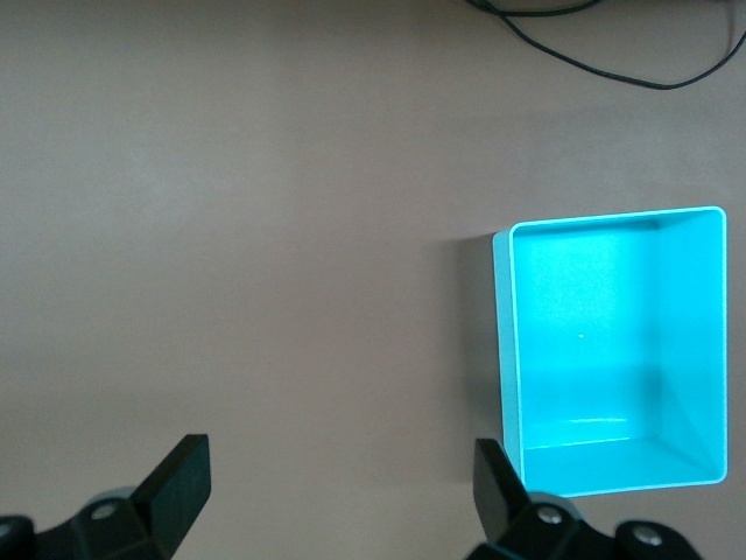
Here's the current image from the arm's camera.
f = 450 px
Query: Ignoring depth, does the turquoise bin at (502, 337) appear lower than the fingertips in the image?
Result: No.
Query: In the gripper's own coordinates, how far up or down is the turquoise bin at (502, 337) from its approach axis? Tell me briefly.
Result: It's 5.7cm down in the gripper's frame.
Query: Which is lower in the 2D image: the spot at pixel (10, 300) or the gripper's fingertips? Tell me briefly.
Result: The gripper's fingertips are lower in the 2D image.
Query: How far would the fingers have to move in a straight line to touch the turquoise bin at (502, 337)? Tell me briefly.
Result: 43.7cm from the fingertips.
